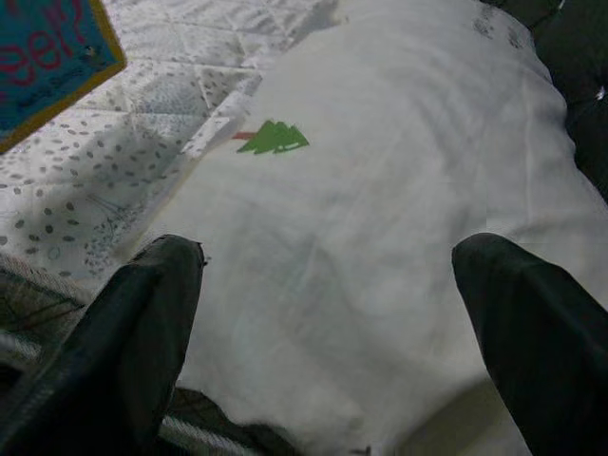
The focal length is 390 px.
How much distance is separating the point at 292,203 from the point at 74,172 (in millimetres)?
239

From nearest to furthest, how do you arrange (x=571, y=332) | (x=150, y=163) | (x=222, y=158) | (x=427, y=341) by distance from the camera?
1. (x=571, y=332)
2. (x=427, y=341)
3. (x=222, y=158)
4. (x=150, y=163)

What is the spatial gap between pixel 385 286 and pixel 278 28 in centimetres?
58.4

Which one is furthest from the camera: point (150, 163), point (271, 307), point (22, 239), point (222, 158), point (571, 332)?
point (150, 163)

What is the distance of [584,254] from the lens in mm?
227

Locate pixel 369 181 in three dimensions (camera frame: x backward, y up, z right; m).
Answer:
(-0.237, 0.026, 0.039)

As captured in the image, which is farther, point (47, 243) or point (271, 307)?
point (47, 243)

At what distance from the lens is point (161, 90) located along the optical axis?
467 mm

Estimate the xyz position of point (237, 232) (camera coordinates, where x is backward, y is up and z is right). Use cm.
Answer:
(-23.8, -0.5, -4.1)

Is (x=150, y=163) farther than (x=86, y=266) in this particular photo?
Yes

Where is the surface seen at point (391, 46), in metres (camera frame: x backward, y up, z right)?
(-0.331, 0.153, 0.075)

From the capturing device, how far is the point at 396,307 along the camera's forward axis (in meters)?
0.21

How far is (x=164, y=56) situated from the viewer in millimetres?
513

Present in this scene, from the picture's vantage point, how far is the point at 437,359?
197 millimetres

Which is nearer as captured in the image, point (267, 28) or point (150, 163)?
point (150, 163)

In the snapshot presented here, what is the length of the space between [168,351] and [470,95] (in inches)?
11.46

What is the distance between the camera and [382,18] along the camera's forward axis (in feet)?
1.23

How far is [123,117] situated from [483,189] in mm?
369

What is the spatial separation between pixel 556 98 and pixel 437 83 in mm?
142

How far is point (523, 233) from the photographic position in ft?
0.73

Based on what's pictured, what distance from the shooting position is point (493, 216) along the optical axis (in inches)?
8.88

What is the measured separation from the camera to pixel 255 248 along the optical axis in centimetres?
23.4

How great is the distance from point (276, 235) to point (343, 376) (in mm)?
89
